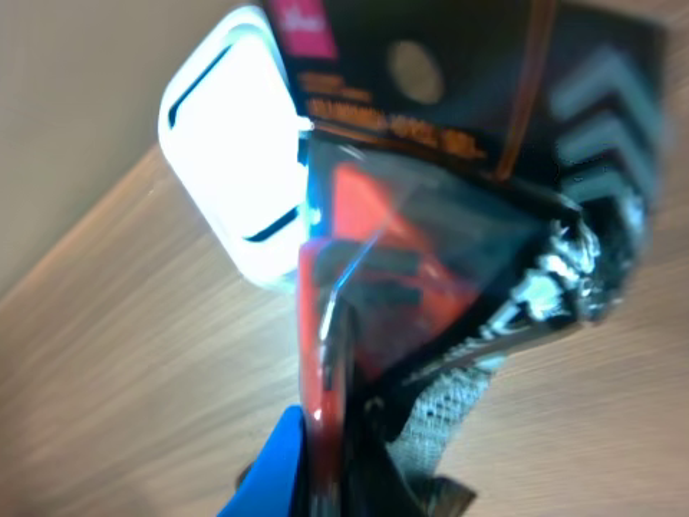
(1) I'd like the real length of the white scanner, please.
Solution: around 12.7 centimetres
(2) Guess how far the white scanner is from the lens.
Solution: around 22.9 centimetres
